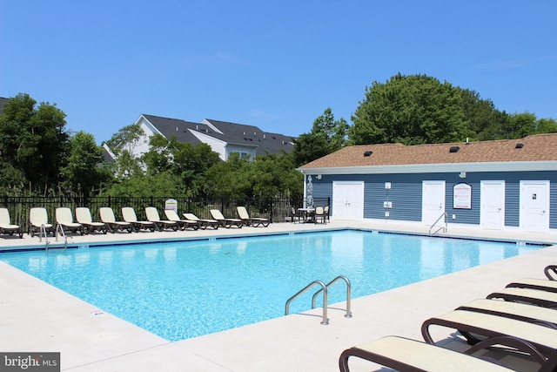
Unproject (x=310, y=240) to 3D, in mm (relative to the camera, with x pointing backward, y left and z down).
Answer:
(-15891, -1129, 1917)

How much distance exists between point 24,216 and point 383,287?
37.5 feet

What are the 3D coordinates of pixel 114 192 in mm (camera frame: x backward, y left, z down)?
(-17672, 6483, 275)

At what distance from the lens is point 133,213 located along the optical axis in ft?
50.1

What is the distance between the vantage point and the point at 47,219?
13.2 metres

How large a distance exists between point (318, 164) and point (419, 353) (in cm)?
2070

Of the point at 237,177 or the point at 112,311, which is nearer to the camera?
the point at 112,311

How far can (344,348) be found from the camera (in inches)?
165

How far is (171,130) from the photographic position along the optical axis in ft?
123

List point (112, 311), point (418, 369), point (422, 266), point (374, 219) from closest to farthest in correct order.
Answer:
point (418, 369), point (112, 311), point (422, 266), point (374, 219)

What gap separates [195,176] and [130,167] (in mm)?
4713

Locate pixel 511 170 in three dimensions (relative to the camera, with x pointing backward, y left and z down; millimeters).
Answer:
(-17516, -9119, -614)

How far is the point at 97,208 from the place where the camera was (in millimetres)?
15891

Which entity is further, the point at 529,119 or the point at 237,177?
the point at 529,119

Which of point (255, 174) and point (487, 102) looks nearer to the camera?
point (255, 174)

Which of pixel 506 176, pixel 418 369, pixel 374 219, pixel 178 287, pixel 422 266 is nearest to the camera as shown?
pixel 418 369

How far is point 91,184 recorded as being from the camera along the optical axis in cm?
2216

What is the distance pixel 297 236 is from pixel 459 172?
25.0ft

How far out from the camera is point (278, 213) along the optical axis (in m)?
21.4

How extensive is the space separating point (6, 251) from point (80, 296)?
4.85m

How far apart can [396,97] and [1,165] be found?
27.1m

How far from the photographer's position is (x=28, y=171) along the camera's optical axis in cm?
2153

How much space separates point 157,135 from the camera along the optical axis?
987 inches
